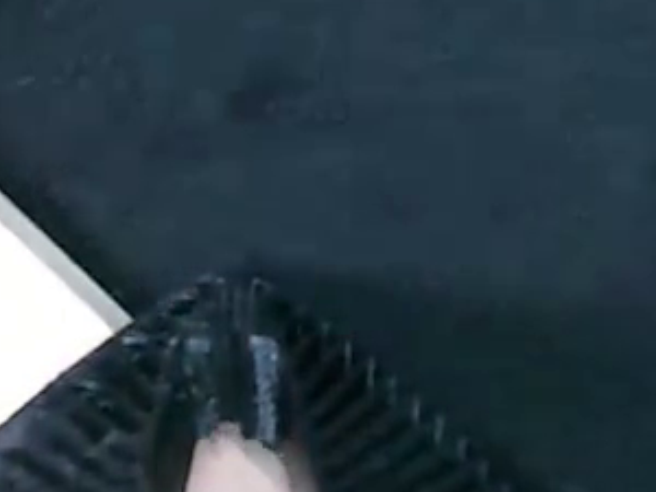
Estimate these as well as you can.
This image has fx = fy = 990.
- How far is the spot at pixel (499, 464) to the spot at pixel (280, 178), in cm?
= 4.6
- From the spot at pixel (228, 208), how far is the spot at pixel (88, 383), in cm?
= 3.0
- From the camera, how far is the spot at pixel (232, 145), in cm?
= 12.4
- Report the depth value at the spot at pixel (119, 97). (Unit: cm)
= 12.2
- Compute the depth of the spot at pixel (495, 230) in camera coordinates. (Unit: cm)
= 13.0
